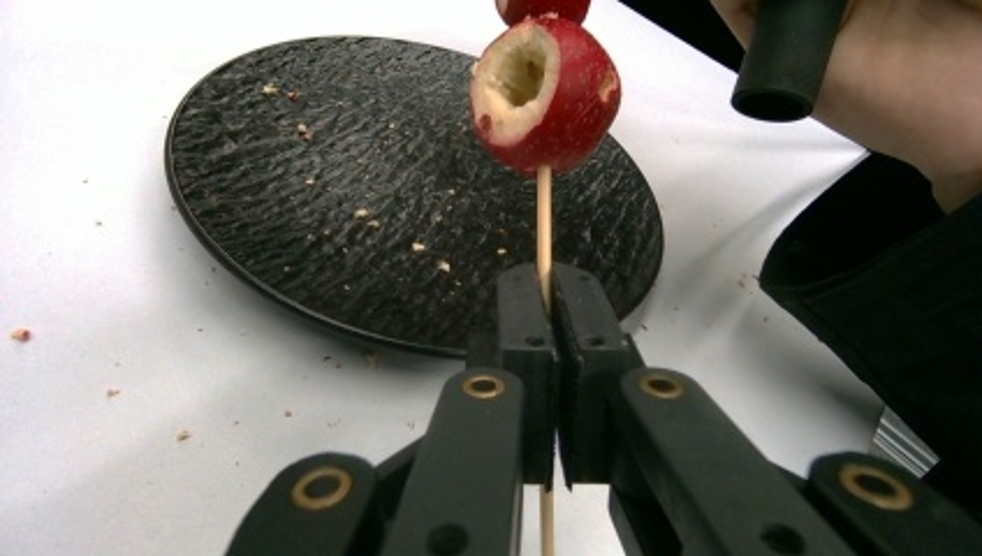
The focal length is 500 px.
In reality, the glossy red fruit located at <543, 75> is 0.03 m wide.
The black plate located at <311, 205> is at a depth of 0.19 m.
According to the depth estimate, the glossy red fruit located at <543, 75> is 0.09 m from the camera.
